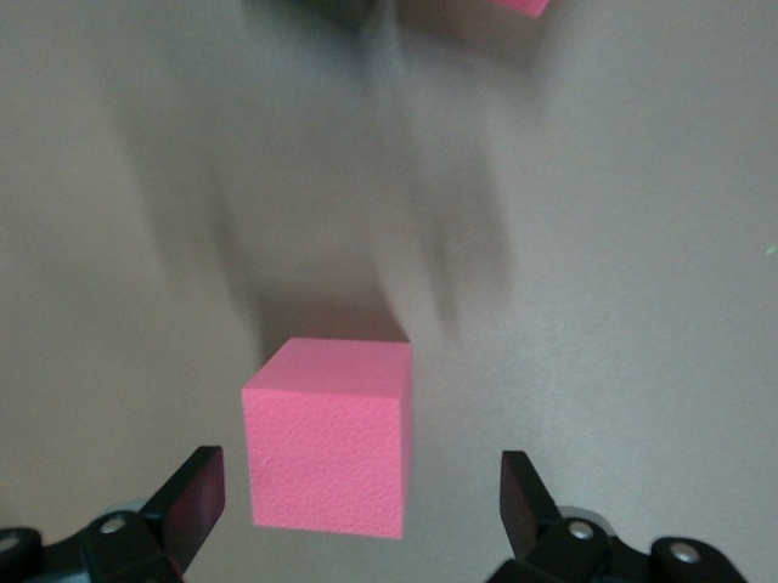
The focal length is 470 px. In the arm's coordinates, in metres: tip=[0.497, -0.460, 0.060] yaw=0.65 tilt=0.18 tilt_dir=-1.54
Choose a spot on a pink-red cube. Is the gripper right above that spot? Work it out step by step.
Pink-red cube: pixel (328, 436)
Where the gripper would land: (366, 461)
Gap right in the image ≈ -0.014 m
Gap up in the image ≈ 0.010 m
Image right, in the arm's axes = (cos(yaw), sin(yaw)) = (cos(0.65), sin(0.65)) = (0.796, 0.605)
Image up, in the arm's axes = (-sin(yaw), cos(yaw)) = (-0.605, 0.796)
Move = gap right · image right + gap up · image up = -0.014 · (0.796, 0.605) + 0.010 · (-0.605, 0.796) = (-0.017, -0.001) m
New position = tip + move = (0.497, -0.460) + (-0.017, -0.001) = (0.480, -0.461) m
Distance to move = √((-0.017)² + (-0.001)²) = 0.017 m
Lined up (within 0.02 m)? 0.017 < 0.02, so yes
